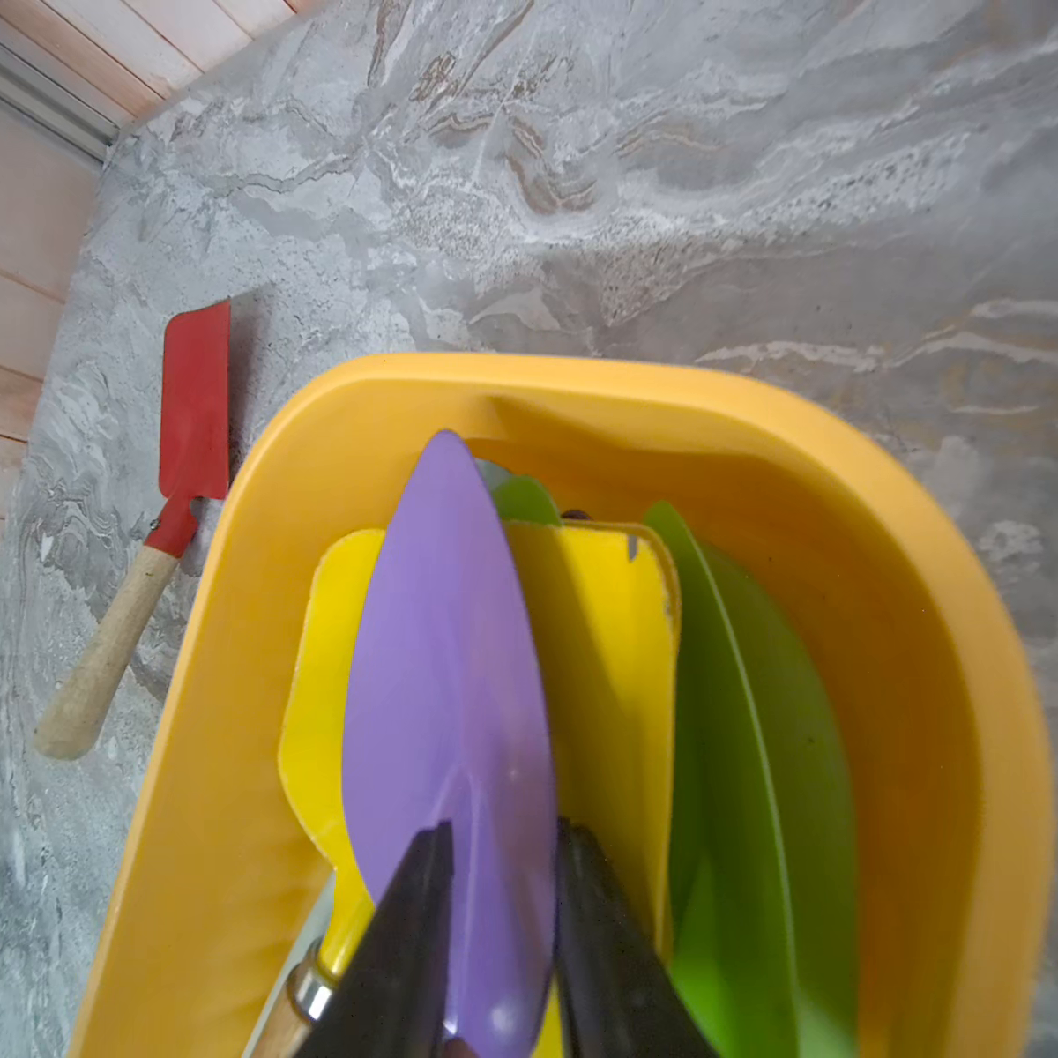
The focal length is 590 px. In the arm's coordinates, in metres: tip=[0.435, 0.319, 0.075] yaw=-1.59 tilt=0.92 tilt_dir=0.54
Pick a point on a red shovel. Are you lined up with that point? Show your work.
Red shovel: pixel (198, 332)
Where the gripper would land, going straight down: (512, 859)
Gap right in the image: about -0.215 m
Gap up in the image: about 0.187 m
Image right, in the arm's axes = (cos(yaw), sin(yaw)) = (cos(-1.59), sin(-1.59)) = (-0.019, -1.000)
Image up, in the arm's axes = (-sin(yaw), cos(yaw)) = (1.000, -0.019)
Move = gap right * image right + gap up * image up = -0.215 * (-0.019, -1.000) + 0.187 * (1.000, -0.019) = (0.191, 0.211) m
New position = tip + move = (0.435, 0.319) + (0.191, 0.211) = (0.626, 0.530) m
Distance to move = sqrt(0.191^2 + 0.211^2) = 0.285 m
Lined up (within 0.02 m)? 0.285 >= 0.02, so no
